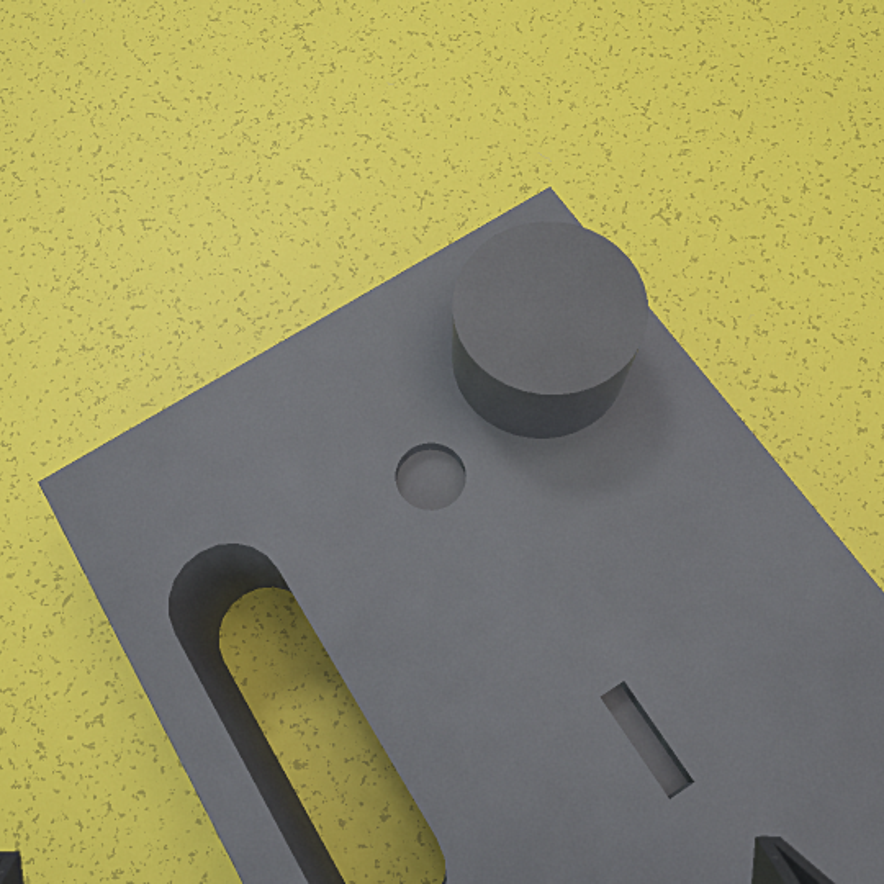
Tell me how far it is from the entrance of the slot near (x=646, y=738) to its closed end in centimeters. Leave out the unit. 0.7
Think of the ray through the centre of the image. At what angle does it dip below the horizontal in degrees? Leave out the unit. 70
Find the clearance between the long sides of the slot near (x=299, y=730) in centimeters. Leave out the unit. 2.9
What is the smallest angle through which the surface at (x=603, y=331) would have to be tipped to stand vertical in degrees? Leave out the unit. 90
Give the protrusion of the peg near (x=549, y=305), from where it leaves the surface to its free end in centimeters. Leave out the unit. 2.9
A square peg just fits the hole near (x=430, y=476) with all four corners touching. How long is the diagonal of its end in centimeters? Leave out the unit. 1.8
